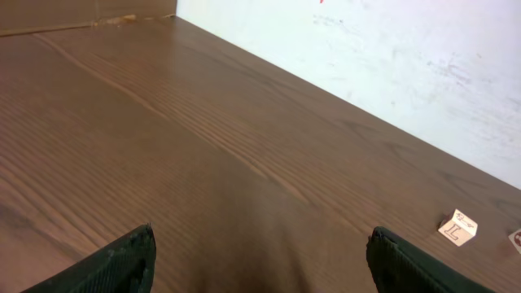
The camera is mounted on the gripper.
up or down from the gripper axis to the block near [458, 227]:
Down.
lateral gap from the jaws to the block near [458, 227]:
10.0 in to the right.
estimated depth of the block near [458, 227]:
13.3 in.
